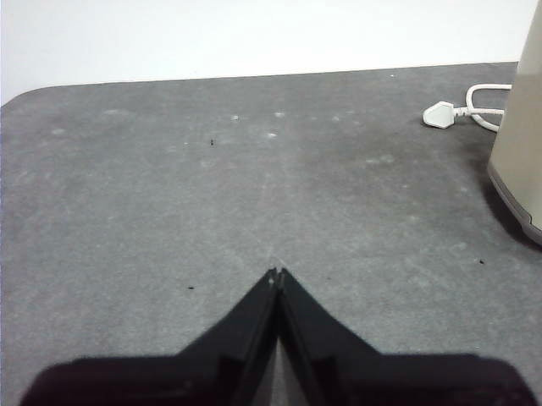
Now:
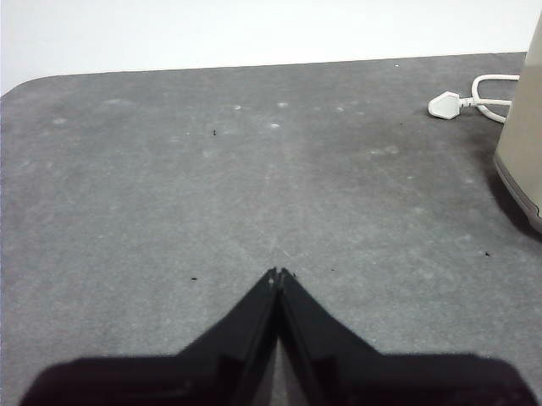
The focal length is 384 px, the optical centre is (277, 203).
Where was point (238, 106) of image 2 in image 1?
[235, 116]
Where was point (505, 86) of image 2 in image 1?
[498, 95]
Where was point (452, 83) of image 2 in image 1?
[447, 92]
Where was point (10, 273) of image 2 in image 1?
[8, 283]
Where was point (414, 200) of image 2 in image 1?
[409, 208]
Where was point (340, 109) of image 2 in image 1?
[336, 119]
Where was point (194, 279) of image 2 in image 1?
[191, 288]
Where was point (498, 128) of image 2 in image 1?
[491, 136]
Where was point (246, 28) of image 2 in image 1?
[244, 39]
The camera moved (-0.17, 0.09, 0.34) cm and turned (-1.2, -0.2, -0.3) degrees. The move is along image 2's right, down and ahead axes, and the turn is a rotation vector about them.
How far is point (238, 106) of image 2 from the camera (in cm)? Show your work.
In image 1: (235, 116)
Lens distortion: small
With the camera's turn undone = (235, 116) rotated by (1.2, 0.2, 0.3) degrees = (237, 107)
Disparity in x = 237 - 238 = -1 px, too small to triangulate
Depth by eye ≈ 54.3 cm
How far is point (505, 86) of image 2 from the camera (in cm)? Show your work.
In image 1: (498, 95)
Lens distortion: small
With the camera's turn undone = (498, 95) rotated by (1.2, 0.2, 0.3) degrees = (502, 87)
Disparity in x = 502 - 505 = -3 px, too small to triangulate
Depth by eye ≈ 58.2 cm
